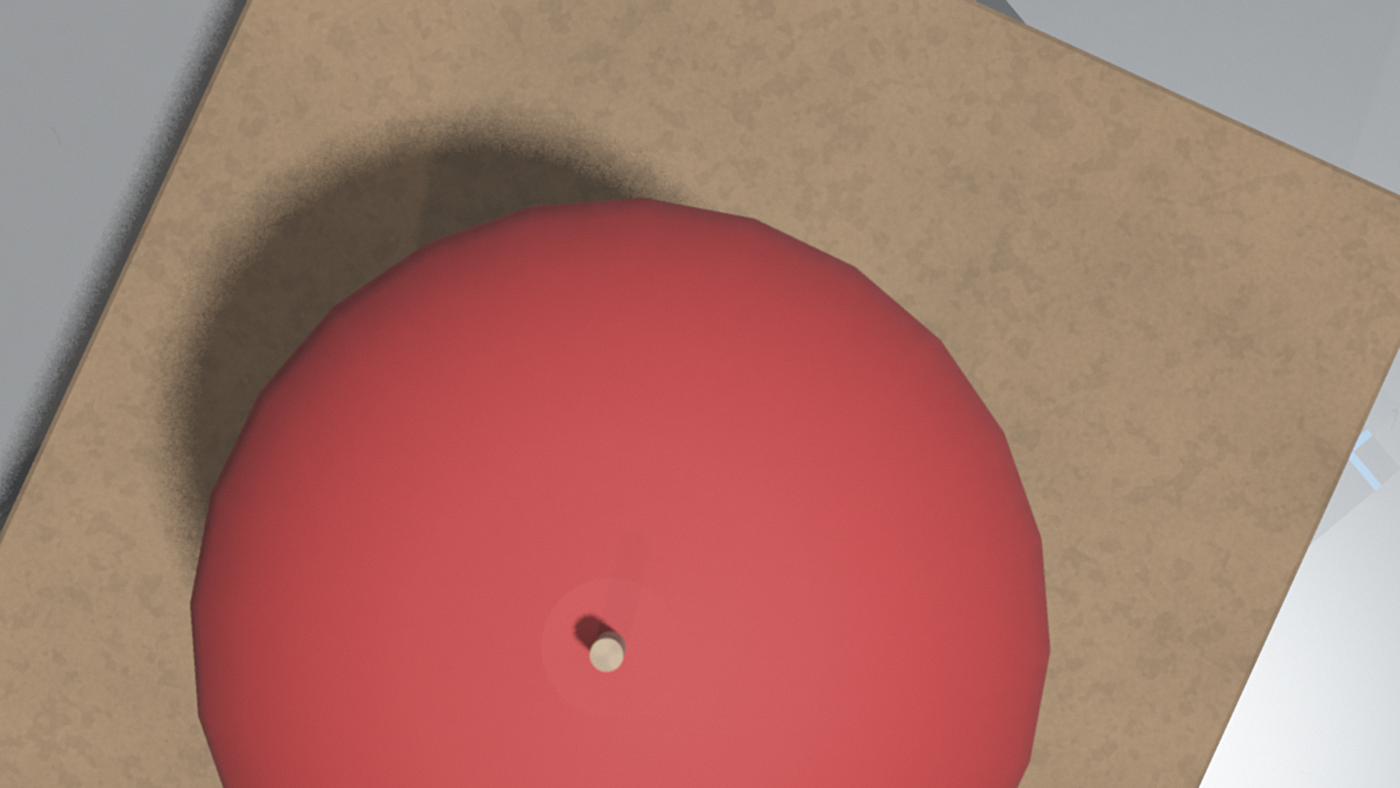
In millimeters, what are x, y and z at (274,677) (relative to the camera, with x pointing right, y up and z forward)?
(-35, -23, 263)

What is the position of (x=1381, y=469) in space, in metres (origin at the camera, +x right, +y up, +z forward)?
(0.109, -0.012, 0.517)

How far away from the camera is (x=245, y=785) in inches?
10.65

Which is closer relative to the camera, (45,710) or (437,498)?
(437,498)

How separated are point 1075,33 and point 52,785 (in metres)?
0.213

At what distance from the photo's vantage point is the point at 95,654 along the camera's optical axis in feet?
1.418

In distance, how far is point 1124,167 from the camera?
1.423ft

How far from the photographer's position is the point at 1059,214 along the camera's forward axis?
43.4 cm

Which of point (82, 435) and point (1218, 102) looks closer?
point (82, 435)

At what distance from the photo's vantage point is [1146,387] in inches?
17.05

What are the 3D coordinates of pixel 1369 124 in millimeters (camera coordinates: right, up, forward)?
(111, 45, 535)

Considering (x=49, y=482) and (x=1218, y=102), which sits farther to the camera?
(x=1218, y=102)

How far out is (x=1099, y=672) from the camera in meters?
0.432

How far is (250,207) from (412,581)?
0.187 metres

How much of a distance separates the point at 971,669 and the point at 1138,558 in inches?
6.78

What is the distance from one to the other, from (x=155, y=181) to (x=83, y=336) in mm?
28

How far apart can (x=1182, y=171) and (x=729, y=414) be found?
0.189m

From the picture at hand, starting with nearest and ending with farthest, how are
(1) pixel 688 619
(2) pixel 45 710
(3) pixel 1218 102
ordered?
(1) pixel 688 619
(2) pixel 45 710
(3) pixel 1218 102

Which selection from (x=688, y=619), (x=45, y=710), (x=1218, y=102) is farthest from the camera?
(x=1218, y=102)

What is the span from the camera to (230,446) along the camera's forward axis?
1.420 ft

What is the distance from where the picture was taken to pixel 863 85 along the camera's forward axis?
1.424 feet

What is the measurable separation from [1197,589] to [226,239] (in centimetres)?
13.9

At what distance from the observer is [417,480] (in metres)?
0.257
